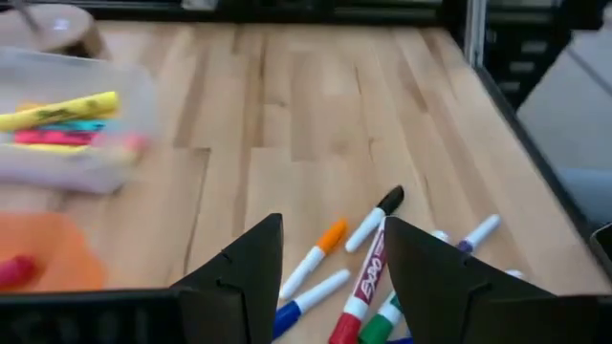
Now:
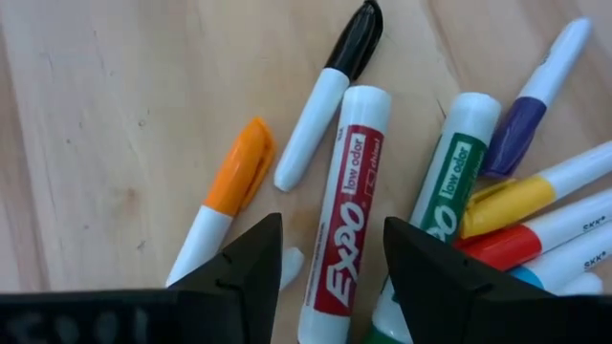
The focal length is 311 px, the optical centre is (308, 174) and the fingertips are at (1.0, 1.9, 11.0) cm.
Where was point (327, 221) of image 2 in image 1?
[366, 263]
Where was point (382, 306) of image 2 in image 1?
[384, 304]
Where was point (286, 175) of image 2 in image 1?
[350, 246]
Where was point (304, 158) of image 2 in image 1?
[360, 241]
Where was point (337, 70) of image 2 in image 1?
[381, 209]
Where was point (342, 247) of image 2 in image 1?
[370, 274]
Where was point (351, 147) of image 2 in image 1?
[381, 238]
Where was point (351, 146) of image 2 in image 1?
[381, 237]
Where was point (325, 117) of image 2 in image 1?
[372, 225]
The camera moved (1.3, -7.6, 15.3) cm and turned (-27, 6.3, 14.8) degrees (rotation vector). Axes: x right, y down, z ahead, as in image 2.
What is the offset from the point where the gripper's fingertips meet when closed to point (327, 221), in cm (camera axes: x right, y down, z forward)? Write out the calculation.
In image 1: (366, 263)
Lens distortion: small
With the camera's turn undone = (366, 263) rotated by (27, -6.3, -14.8) degrees = (332, 102)
Disparity in y = 102 − 221 = -119 px
Pixels from centre = 102 − 174 = -72 px
Depth = (focal length × move down − pixels from centre × move ahead) ÷ disparity = (311 × (-7.6) − (-72) × 15.3) ÷ (-119) = (-2363.6 − (-1101.6)) ÷ (-119) = -1262 ÷ (-119) = 10.6 cm
Right of the camera = (x − centre x) × depth ÷ focal length = (327 − 308) × 10.6 ÷ 311 = 0.6 cm
Down from the camera = (y − centre y) × depth ÷ focal length = (221 − 174) × 10.6 ÷ 311 = 1.6 cm
From the fingertips = (right, down, depth) − fingertips = (0.6, 1.6, 10.6) − (1.0, 1.9, 11.0) = (-0.4, -0.3, -0.4) cm
Between the fingers? yes
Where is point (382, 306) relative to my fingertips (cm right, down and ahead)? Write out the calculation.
In image 1: (384, 304)
Lens distortion: small
With the camera's turn undone = (384, 304) rotated by (27, -6.3, -14.8) degrees = (355, 134)
Disparity in y = 134 − 306 = -172 px
Pixels from centre = 134 − 174 = -40 px
Depth = (focal length × move down − pixels from centre × move ahead) ÷ disparity = (311 × (-7.6) − (-40) × 15.3) ÷ (-172) = (-2363.6 − (-612)) ÷ (-172) = -1751.6 ÷ (-172) = 10.2 cm
Right of the camera = (x − centre x) × depth ÷ focal length = (382 − 308) × 10.2 ÷ 311 = 2.4 cm
Down from the camera = (y − centre y) × depth ÷ focal length = (306 − 174) × 10.2 ÷ 311 = 4.3 cm
From the fingertips = (right, down, depth) − fingertips = (2.4, 4.3, 10.2) − (1.0, 1.9, 11.0) = (1.4, 2.4, -0.8) cm
Between the fingers? no
